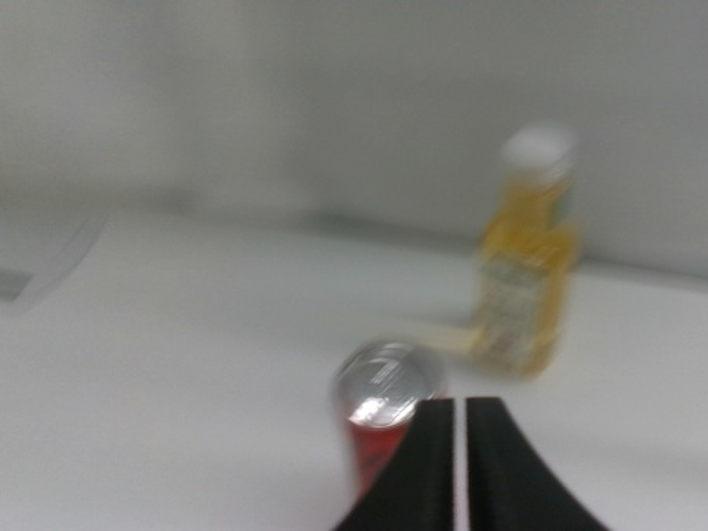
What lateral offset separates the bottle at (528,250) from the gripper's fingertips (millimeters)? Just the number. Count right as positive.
+49
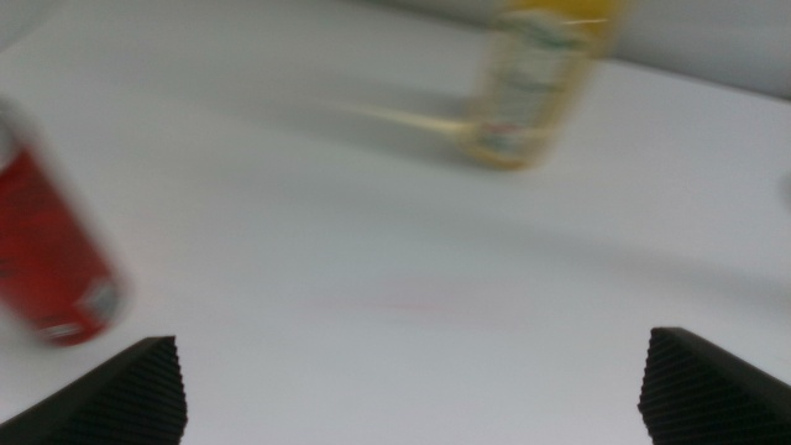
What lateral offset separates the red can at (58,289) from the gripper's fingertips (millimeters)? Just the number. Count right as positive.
-171
